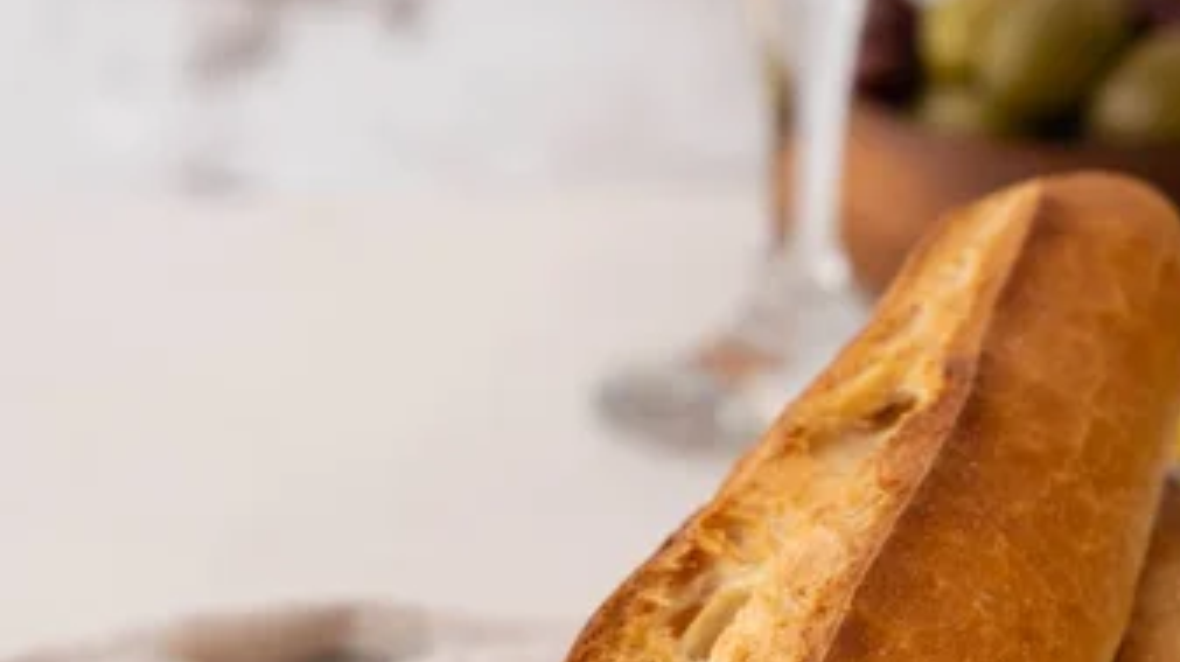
What is the depth value of the wine glass stem at pixel x=810, y=85? Roughly is fine.
Answer: 72 centimetres.
The wine glass base at pixel x=737, y=373 — depth? Roughly is fine.
Answer: 73 centimetres.
How much is the distance from the wine glass base at pixel x=737, y=373 to the wine glass stem at pixel x=810, y=85? Roughly is fine.
Answer: 5 centimetres.
Quick one: depth of point x=660, y=113? Roughly is fine.
Answer: 94 centimetres.
